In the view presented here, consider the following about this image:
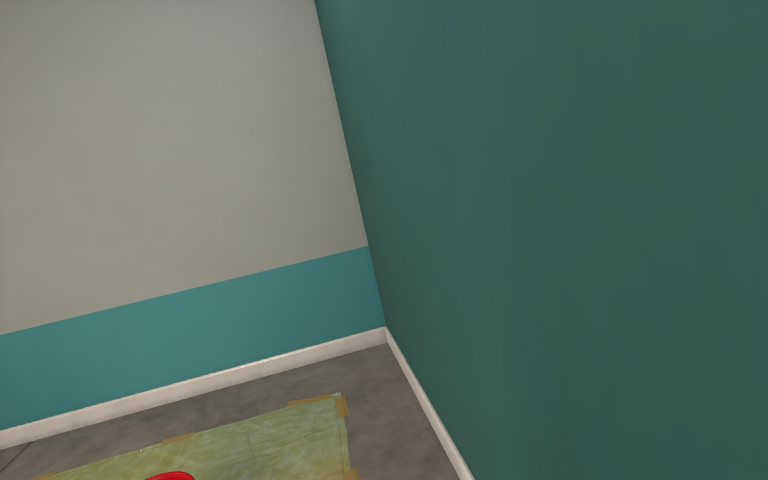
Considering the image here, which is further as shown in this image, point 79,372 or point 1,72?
point 79,372

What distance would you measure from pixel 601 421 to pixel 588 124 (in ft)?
1.173

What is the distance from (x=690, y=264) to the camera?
355 millimetres

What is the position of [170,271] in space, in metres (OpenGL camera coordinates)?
(-1.158, -0.171, -2.402)

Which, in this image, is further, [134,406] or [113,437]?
[134,406]

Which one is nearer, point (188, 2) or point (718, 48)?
point (718, 48)

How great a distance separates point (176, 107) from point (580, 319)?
233.7 cm

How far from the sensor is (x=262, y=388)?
7.916 feet

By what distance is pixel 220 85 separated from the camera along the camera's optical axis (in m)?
2.324

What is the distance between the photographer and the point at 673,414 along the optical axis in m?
0.415

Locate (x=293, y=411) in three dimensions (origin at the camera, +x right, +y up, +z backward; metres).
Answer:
(-0.429, -0.812, -2.098)

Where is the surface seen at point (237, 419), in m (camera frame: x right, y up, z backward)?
(-0.707, -0.867, -2.139)

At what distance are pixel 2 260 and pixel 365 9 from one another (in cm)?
226.3

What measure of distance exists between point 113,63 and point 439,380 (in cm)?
218.3

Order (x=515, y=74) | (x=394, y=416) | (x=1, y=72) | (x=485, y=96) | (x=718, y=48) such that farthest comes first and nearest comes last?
1. (x=1, y=72)
2. (x=394, y=416)
3. (x=485, y=96)
4. (x=515, y=74)
5. (x=718, y=48)

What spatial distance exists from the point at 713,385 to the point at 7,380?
3.049 m

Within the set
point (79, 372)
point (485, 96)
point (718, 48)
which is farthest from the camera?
point (79, 372)

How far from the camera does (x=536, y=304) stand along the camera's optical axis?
25.14 inches

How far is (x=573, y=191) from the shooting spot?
0.486 m

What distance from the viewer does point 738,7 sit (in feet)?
0.895

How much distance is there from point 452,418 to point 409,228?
0.619 metres

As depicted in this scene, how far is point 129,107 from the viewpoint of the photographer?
2261mm

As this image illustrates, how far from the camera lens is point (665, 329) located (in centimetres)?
39.9
